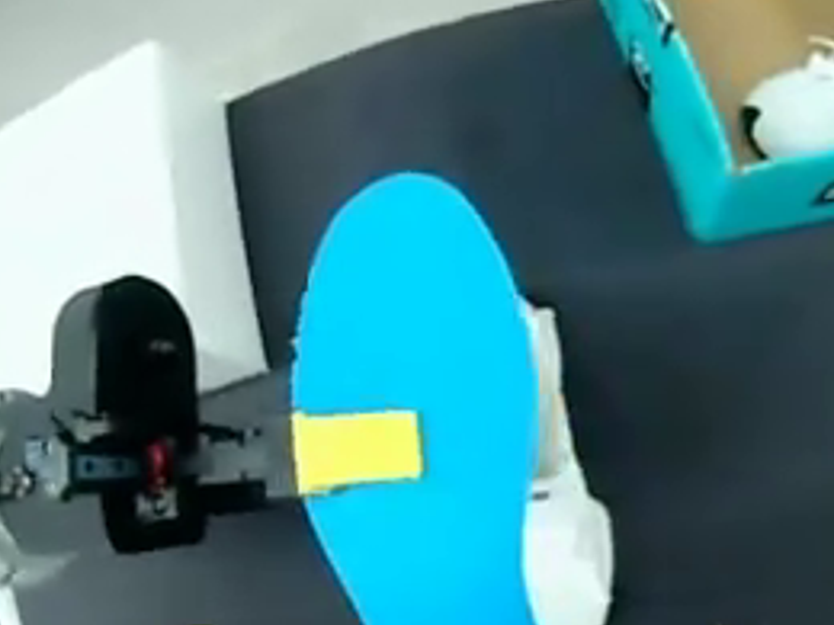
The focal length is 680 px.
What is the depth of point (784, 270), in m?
0.542
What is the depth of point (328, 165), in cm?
62.1
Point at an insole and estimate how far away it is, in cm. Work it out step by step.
Pixel: (408, 322)
Opposite edges: (315, 530), (528, 502)
Apparent size = √((528 − 315)² + (530 − 502)²) = 215 px
True size ≈ 7.6 cm
Distance from the camera = focal length × true size ÷ apparent size = 680 × 7.6 ÷ 215 = 24.0 cm
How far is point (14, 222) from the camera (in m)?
0.519
